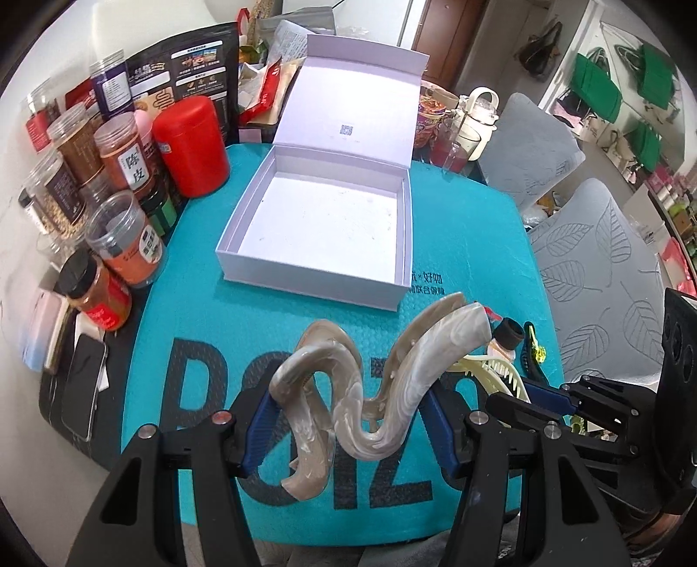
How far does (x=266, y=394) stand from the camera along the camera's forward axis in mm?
91

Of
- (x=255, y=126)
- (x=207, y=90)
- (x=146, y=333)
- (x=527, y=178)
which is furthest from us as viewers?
(x=527, y=178)

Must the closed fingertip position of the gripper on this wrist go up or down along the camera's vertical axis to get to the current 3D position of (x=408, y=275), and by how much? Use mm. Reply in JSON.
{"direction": "up", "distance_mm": 57}

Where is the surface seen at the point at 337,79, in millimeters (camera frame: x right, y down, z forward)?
(-17, -385, 363)

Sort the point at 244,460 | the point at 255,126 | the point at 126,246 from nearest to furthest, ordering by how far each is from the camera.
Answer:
1. the point at 244,460
2. the point at 126,246
3. the point at 255,126

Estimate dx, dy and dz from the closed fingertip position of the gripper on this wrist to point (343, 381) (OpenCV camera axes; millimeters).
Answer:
(-1, -3, -34)

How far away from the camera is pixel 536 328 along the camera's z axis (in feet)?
1.16

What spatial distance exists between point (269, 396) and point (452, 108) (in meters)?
0.91

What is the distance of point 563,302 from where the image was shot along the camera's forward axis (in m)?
0.43

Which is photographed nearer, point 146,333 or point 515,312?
point 146,333

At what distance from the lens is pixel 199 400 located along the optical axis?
0.805 ft

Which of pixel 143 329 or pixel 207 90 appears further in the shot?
pixel 207 90

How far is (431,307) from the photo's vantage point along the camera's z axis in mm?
113

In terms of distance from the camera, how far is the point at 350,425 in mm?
94

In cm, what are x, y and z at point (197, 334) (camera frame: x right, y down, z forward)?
(-17.8, 4.7, 27.9)

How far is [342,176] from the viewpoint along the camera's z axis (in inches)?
16.31

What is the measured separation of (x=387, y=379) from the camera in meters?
0.11

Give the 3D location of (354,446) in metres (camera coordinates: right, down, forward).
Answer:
(0.003, 0.060, 0.094)

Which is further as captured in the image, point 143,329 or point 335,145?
point 335,145

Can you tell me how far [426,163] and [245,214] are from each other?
365 mm

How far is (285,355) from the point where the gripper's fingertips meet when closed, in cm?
17.4

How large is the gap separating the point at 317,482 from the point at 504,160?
96.1 centimetres

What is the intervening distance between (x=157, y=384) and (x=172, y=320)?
0.08 m

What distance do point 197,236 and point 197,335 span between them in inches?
6.05

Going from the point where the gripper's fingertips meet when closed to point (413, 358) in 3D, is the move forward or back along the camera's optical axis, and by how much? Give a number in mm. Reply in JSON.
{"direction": "back", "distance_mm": 36}

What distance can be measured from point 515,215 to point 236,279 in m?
0.53

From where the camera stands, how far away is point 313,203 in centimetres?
39.2
